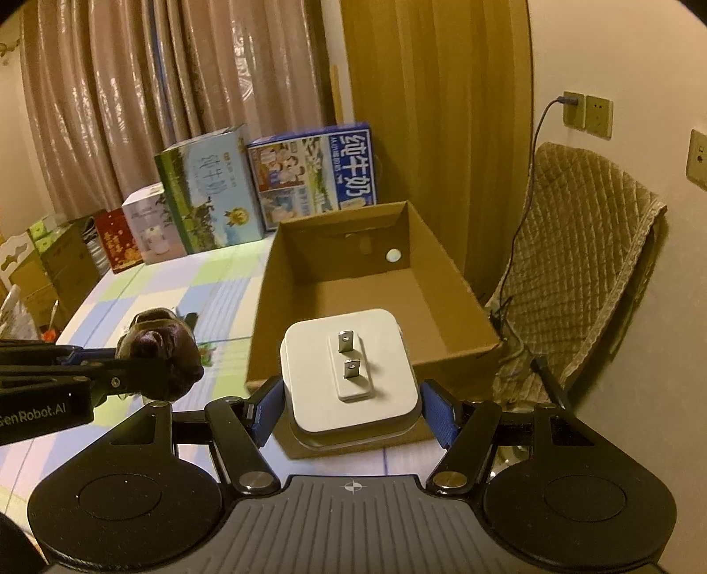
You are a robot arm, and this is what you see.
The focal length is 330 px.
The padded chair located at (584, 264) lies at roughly 58cm from the camera.
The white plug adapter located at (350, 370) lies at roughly 13cm from the camera.
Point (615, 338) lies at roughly 56cm from the camera.
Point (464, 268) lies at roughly 100cm from the camera.
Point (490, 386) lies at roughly 28cm from the camera.
